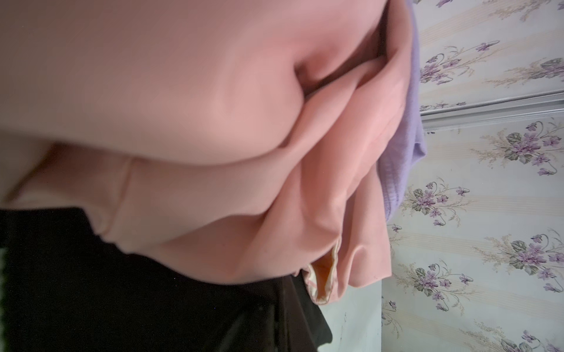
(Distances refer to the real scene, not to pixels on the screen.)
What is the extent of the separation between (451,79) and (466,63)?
5.0 cm

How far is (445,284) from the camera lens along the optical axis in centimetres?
53.2

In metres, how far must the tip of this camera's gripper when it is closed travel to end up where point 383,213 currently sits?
0.094

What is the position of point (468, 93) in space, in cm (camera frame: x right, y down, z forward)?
(42.8, -16.8, 44.5)

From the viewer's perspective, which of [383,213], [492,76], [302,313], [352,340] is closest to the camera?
[302,313]

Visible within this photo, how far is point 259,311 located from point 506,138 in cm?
69.6

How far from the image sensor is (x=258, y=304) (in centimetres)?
7.2

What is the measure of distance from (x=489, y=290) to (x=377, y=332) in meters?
0.287

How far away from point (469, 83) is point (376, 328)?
564 millimetres

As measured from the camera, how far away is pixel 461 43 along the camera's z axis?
307 mm

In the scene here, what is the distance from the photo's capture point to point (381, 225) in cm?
14.1

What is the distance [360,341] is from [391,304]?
28.3 centimetres

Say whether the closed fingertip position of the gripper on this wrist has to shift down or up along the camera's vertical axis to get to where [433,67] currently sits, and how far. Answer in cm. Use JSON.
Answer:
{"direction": "up", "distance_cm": 23.3}

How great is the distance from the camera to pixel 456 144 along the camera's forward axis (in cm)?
52.8

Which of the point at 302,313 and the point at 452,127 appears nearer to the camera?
the point at 302,313

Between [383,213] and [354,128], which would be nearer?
[354,128]

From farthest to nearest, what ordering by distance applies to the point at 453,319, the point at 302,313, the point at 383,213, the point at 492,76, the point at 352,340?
the point at 453,319 > the point at 492,76 > the point at 352,340 > the point at 383,213 > the point at 302,313

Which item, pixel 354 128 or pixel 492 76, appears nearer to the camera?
pixel 354 128

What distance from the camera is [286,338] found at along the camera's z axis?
0.197 feet

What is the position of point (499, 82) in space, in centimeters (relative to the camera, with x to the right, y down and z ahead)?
(44.6, -17.2, 39.8)

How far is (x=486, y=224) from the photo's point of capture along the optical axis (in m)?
0.490

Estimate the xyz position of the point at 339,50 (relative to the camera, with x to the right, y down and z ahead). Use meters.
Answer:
(0.021, -0.040, 0.069)

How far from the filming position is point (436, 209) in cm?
55.1

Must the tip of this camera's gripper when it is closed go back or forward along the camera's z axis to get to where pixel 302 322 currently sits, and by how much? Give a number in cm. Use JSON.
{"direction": "back", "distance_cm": 2.9}

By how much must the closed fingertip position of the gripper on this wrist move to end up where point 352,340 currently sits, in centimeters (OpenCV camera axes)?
(13.2, 22.9, 25.9)

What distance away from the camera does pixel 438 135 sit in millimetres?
552

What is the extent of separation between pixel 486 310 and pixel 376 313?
0.264 m
